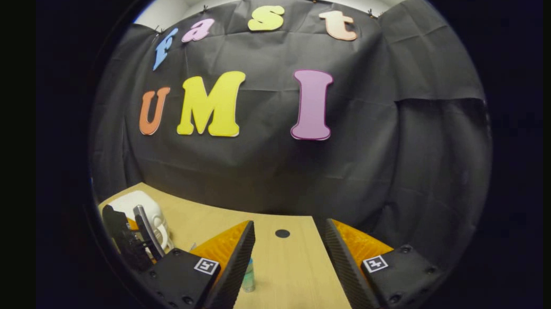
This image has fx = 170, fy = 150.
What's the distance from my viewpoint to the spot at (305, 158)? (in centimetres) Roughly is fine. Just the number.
74
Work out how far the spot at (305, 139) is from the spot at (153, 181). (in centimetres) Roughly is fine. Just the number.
91
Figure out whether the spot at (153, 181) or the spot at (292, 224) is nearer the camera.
spot at (292, 224)
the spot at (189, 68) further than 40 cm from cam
Yes.
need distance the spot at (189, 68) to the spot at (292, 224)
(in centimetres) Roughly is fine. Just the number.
101
